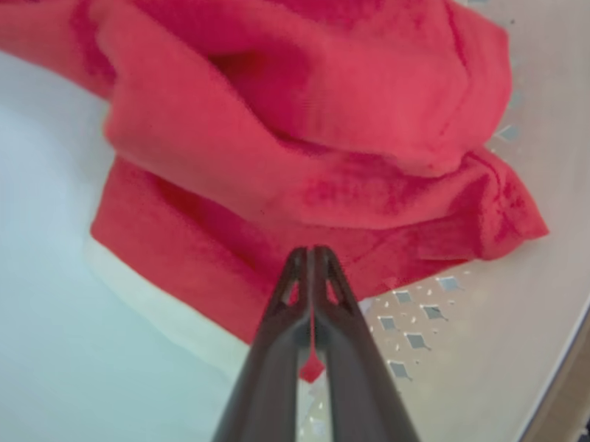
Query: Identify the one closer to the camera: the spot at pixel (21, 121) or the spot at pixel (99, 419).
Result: spot at pixel (21, 121)
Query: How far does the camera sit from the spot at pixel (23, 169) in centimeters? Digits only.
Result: 13.1
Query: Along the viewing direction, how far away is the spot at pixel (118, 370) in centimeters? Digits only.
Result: 14.9
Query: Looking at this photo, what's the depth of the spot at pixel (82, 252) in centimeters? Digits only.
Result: 13.9
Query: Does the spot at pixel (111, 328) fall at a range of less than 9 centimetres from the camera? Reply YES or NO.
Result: NO
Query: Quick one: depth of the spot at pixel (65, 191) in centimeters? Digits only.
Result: 13.5
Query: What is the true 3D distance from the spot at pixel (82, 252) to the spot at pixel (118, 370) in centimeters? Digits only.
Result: 5.2
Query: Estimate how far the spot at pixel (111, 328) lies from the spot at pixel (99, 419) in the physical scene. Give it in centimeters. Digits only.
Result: 4.1
